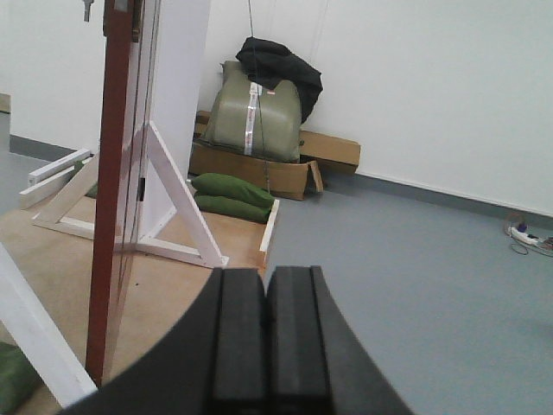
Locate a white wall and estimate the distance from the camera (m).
<431, 87>, 3.04 meters
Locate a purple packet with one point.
no purple packet in this image
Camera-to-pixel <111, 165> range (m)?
0.86 meters
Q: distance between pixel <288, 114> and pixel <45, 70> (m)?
1.58 meters
